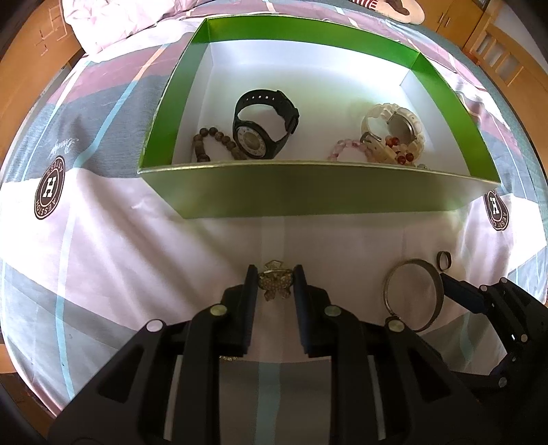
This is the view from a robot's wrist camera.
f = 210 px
Of the green box @ <308, 202> and the surface at <336, 316>, the camera is farther from the green box @ <308, 202>.
Of the surface at <144, 303> and the surface at <446, 176>, the camera is farther from the surface at <144, 303>.
Of the surface at <389, 275> and the surface at <357, 63>, the camera is farther from the surface at <357, 63>.
Of the golden butterfly brooch @ <274, 285> and the surface at <323, 116>, the camera is farther from the surface at <323, 116>.
The 3D distance between the golden butterfly brooch @ <274, 285> and the green box @ <308, 202> comes to 5.6 centimetres.
The distance between the camera and the surface at <441, 320> comes out to 13.3 centimetres.
The surface at <144, 303> and the surface at <357, 63> sit about 34.0 centimetres from each other.
